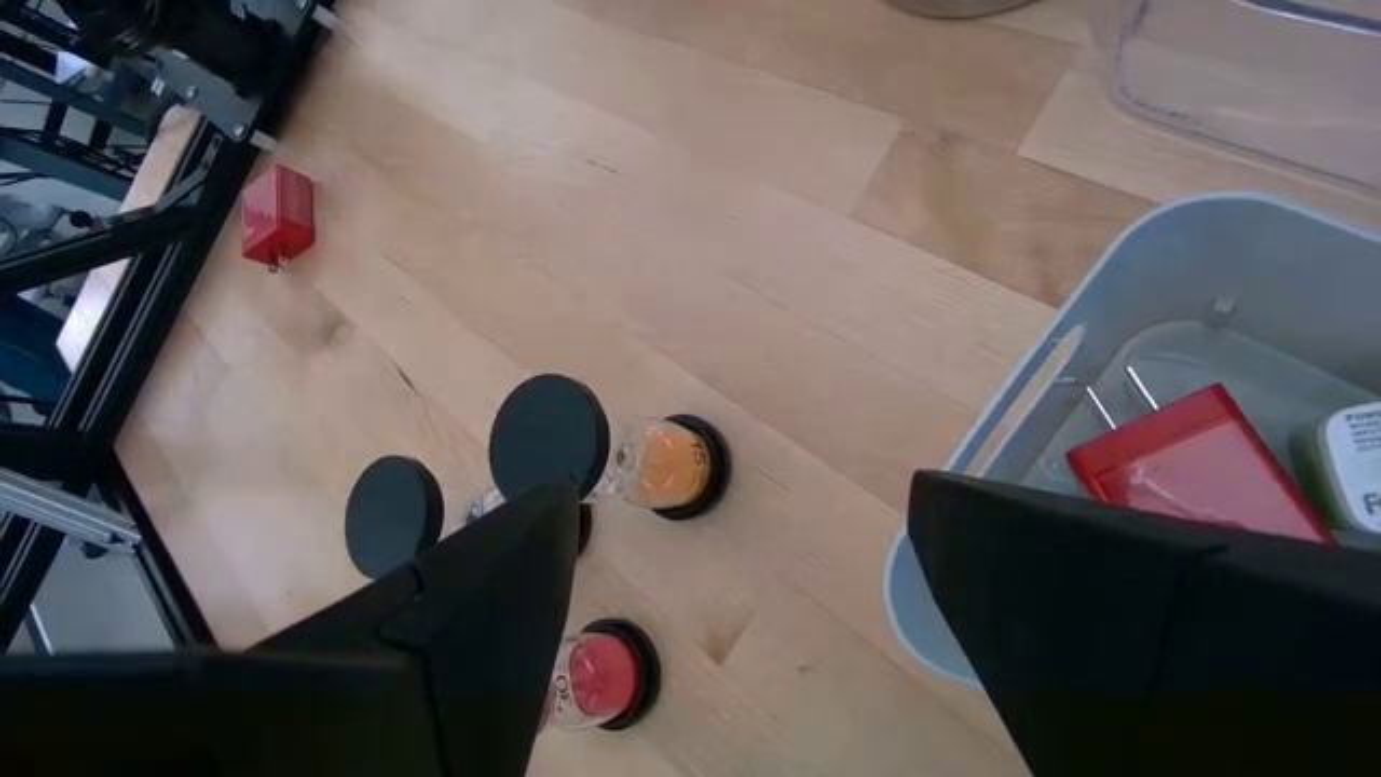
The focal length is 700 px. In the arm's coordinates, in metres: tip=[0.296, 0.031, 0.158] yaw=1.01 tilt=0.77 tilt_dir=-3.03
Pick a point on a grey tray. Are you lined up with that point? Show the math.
Grey tray: pixel (1015, 434)
Spot straight below the gripper: (963, 527)
Gap right in the image ≈ 0.025 m
Gap up in the image ≈ 0.026 m
Image right, in the arm's axes = (cos(yaw), sin(yaw)) = (cos(1.01), sin(1.01)) = (0.532, 0.847)
Image up, in the arm's axes = (-sin(yaw), cos(yaw)) = (-0.847, 0.532)
Move = gap right * image right + gap up * image up = 0.025 * (0.532, 0.847) + 0.026 * (-0.847, 0.532) = (-0.009, 0.035) m
Goal = tip + move = (0.296, 0.031) + (-0.009, 0.035) = (0.287, 0.066) m
Distance to move = sqrt((-0.009)^2 + 0.035^2) = 0.036 m
Lined up (within 0.02 m)? 0.036 >= 0.02, so no
